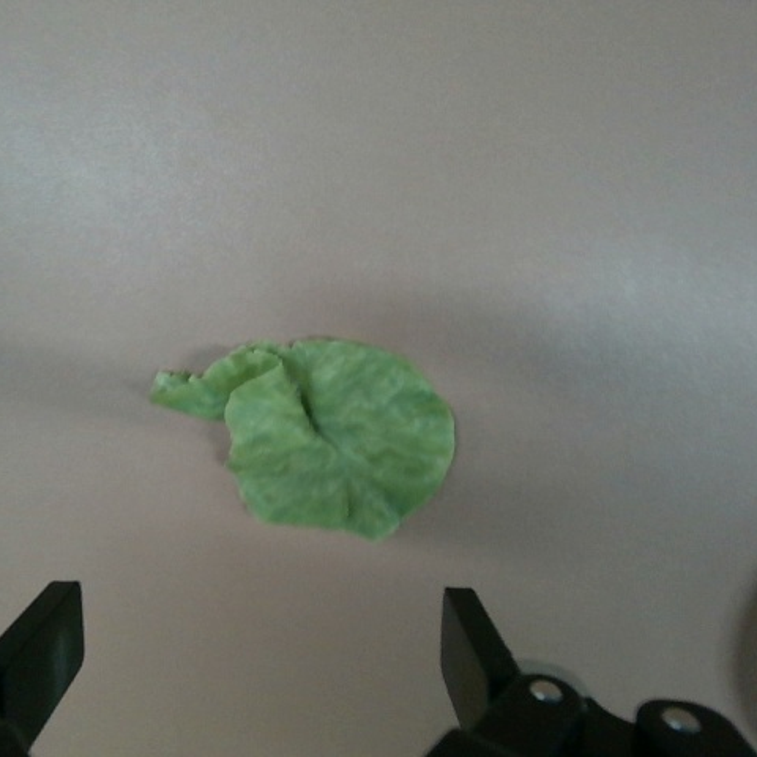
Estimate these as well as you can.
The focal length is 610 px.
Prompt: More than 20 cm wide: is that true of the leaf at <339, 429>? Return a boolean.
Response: false

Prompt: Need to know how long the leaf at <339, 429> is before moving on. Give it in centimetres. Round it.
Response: 14

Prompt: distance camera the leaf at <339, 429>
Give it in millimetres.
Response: 309

